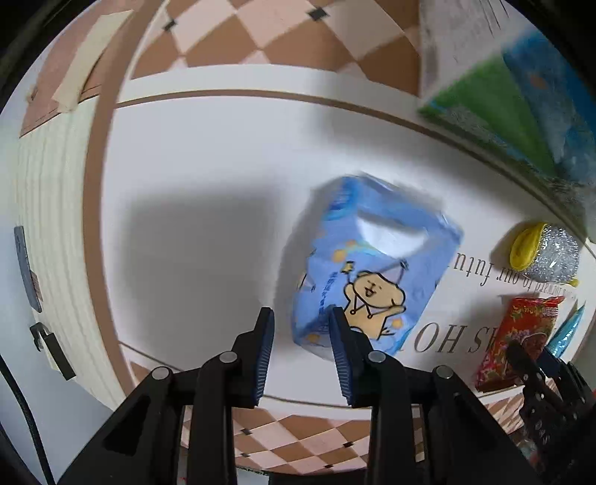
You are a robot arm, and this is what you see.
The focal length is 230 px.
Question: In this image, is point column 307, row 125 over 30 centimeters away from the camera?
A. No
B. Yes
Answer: A

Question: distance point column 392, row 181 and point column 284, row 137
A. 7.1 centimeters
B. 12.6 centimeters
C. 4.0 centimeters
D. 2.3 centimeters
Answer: A

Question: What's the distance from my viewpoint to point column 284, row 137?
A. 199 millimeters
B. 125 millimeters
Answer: B

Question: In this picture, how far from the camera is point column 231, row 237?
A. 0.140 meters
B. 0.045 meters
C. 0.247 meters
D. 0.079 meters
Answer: A

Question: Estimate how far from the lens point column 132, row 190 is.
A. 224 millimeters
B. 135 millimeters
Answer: B

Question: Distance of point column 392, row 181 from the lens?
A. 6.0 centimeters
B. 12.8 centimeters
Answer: B

